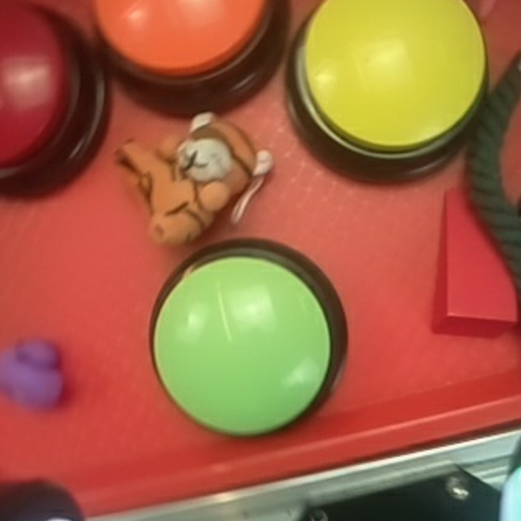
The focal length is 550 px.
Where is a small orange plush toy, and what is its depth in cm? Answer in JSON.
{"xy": [187, 178], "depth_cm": 21.8}
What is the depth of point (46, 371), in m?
0.23
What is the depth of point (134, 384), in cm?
24.8
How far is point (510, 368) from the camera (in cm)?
24.5
